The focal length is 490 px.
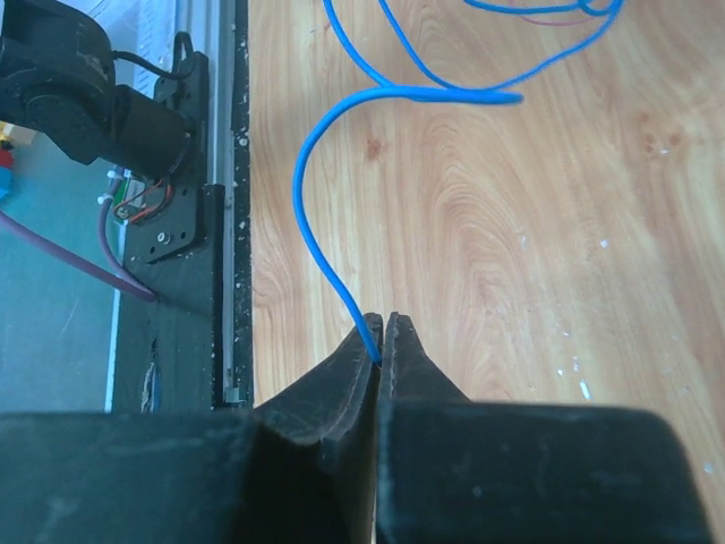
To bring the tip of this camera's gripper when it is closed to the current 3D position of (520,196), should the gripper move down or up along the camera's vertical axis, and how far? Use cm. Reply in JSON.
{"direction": "up", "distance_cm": 5.8}

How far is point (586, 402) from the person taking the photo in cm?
21.4

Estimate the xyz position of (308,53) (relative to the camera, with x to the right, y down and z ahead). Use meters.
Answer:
(-0.042, -0.174, 0.390)

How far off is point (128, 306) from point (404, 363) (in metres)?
0.393

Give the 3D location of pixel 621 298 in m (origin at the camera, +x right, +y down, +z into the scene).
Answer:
(0.120, 0.012, 0.215)

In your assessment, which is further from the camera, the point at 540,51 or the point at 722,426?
the point at 540,51

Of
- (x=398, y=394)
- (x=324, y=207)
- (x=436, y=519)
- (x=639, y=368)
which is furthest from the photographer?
(x=324, y=207)

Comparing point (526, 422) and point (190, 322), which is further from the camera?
point (190, 322)

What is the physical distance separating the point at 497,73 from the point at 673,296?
162 mm

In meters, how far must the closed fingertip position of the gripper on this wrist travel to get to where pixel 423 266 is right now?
0.137

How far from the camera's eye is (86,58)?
34.3cm

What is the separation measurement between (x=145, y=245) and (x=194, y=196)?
0.226ft

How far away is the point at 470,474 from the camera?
30mm

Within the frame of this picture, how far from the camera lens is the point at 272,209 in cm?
36.9

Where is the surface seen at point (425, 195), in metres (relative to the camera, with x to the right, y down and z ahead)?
(0.039, -0.046, 0.293)

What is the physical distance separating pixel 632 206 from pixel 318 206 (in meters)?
0.200

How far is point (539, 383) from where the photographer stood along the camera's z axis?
22.8 centimetres

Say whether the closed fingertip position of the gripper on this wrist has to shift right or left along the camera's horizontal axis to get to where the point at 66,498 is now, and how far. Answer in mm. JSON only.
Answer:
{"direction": "left", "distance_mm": 24}

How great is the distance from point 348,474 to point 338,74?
347 millimetres

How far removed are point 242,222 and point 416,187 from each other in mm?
158

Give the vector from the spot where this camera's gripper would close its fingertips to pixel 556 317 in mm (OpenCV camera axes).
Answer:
(89, 5, 81)

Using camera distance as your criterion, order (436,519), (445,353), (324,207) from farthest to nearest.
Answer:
(324,207) > (445,353) > (436,519)

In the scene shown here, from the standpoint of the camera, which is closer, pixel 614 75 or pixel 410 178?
pixel 614 75

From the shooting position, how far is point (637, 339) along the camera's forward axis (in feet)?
0.682

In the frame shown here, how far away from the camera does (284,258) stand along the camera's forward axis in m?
0.348

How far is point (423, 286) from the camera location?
0.278 meters

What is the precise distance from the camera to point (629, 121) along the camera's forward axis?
0.760 feet
